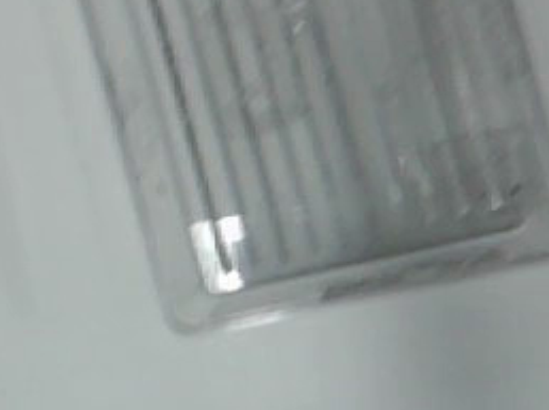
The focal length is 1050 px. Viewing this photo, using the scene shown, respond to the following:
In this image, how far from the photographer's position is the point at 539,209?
368mm

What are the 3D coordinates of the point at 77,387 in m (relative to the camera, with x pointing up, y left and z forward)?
(-0.067, 0.072, 0.383)

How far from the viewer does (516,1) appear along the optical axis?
0.37 meters

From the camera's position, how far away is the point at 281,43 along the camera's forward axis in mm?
373

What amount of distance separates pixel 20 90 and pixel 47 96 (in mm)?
11

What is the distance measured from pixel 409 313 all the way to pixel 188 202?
88 millimetres

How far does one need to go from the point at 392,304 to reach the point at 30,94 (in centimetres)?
15.1

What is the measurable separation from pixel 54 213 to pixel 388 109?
0.416 feet

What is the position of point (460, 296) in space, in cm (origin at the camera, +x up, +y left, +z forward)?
(-3.2, -6.5, 37.1)

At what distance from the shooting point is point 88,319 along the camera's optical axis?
1.254 ft

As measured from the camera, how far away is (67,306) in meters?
0.38

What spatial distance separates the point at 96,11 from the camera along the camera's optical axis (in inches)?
14.88

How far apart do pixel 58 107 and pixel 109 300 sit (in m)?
0.07

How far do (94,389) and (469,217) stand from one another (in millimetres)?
148

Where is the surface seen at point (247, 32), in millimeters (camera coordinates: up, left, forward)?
(62, 10, 374)

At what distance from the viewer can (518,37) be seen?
36.6 centimetres

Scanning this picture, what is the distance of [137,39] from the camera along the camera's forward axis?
377mm

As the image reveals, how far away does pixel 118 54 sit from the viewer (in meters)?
0.38
